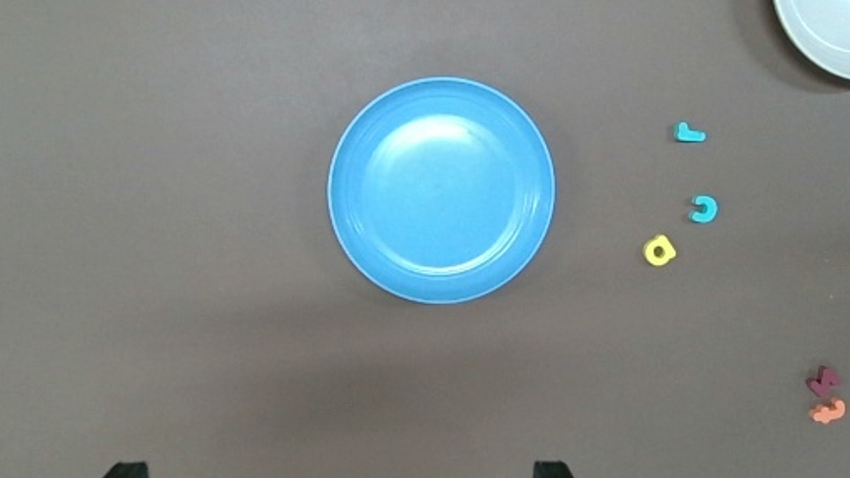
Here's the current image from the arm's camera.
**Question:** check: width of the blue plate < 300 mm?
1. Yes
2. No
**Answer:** 1. Yes

